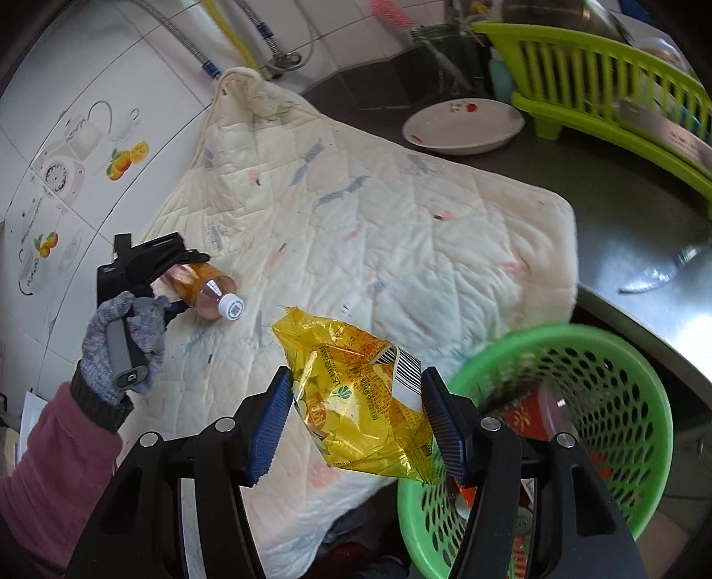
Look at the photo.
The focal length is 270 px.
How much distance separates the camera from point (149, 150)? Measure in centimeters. 35.5
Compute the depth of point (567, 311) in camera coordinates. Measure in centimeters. 18.9
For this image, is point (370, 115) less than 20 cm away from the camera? No
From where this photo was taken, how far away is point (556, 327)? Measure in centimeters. 19.9
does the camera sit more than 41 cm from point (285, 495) No
